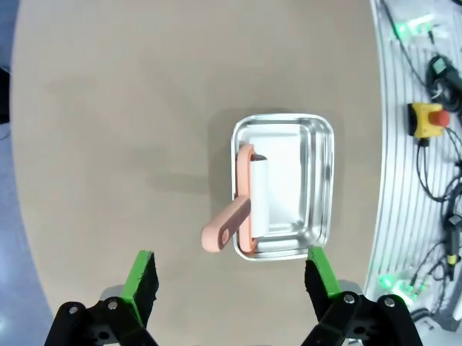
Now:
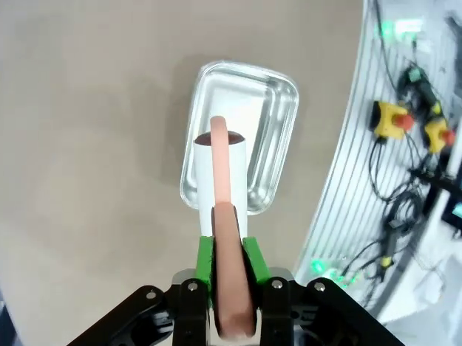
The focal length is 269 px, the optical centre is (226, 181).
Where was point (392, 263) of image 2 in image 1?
[459, 258]
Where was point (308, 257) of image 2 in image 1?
[375, 275]
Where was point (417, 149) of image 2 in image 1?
[460, 139]
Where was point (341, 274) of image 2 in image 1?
[410, 284]
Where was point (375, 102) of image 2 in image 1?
[409, 105]
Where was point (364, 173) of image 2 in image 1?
[413, 178]
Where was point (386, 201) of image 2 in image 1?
[441, 200]
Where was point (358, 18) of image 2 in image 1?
[371, 29]
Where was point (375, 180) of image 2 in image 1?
[426, 182]
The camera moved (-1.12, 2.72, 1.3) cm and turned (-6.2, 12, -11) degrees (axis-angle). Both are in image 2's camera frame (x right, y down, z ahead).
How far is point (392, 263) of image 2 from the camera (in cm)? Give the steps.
Same point in image 1: (459, 258)
Lens distortion: too large to triangulate
Depth by eye: about 72.3 cm
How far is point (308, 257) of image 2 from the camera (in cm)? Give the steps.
Same point in image 1: (375, 275)
Lens distortion: too large to triangulate
Depth by eye: about 67.8 cm
